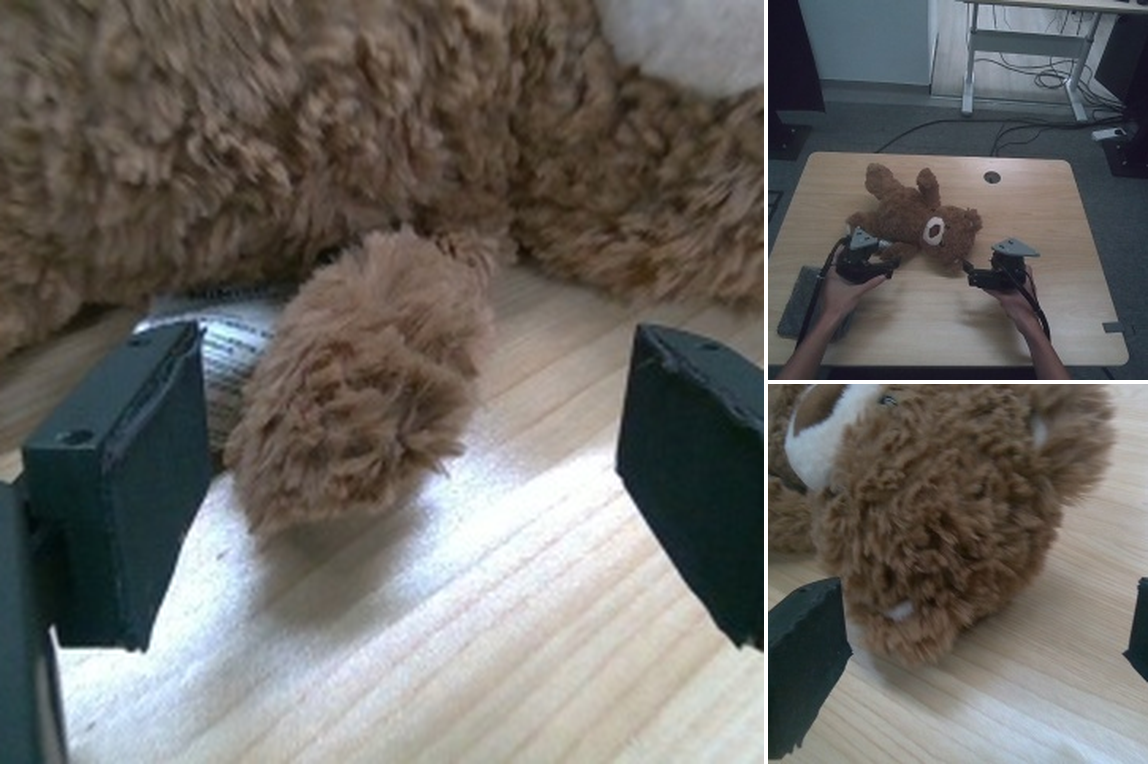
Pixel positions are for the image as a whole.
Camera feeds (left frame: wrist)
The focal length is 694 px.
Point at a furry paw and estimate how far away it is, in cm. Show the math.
Pixel: (367, 383)
Endpoints: (314, 519), (420, 236)
Apparent span = √((420 - 314)² + (519 - 236)²) = 302 px
True span ≈ 5.3 cm
Distance from the camera = focal length · true span / apparent span = 694 · 5.3 / 302 = 12.2 cm
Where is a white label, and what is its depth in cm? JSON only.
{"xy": [230, 326], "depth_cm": 14.5}
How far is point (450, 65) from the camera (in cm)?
13.5
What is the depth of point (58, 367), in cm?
16.9
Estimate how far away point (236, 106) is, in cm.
12.3
